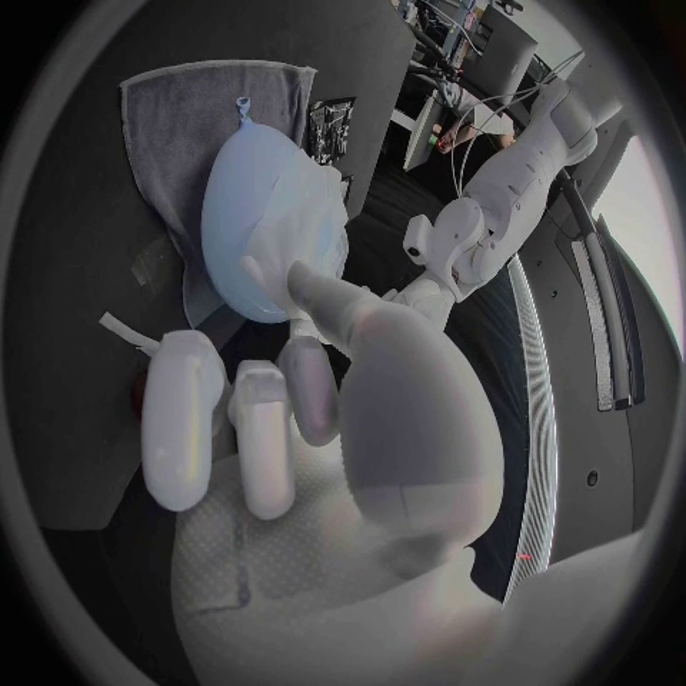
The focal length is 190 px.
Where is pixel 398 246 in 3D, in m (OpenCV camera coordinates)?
(0.435, -0.552, 1.272)

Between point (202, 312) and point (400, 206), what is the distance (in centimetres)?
182.6

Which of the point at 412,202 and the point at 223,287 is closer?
the point at 223,287

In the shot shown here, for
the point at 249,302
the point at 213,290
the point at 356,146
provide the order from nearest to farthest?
the point at 249,302, the point at 213,290, the point at 356,146

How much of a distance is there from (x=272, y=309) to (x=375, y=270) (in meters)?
1.010

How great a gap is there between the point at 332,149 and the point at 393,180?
1986mm

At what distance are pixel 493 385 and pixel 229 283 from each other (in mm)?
1460

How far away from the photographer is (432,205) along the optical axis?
1.850 meters

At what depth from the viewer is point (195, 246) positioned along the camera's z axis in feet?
0.650

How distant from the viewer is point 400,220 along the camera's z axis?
4.734 ft

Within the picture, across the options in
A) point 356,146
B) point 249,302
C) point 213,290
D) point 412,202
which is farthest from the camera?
point 412,202

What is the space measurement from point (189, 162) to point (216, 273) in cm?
11.7

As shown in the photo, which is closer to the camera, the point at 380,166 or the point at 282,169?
the point at 282,169

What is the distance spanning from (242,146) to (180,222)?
0.109m

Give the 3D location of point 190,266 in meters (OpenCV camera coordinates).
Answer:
(-0.200, -0.083, 0.209)

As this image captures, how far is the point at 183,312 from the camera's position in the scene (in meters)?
0.239

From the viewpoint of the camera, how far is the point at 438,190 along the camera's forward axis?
2.025 metres

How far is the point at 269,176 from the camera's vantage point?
142 mm

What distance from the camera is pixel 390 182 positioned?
1.803 m

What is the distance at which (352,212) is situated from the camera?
670mm

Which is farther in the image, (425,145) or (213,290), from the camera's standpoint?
(425,145)

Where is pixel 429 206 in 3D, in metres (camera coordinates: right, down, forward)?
(1.033, -1.223, 1.804)

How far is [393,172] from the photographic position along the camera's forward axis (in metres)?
1.978
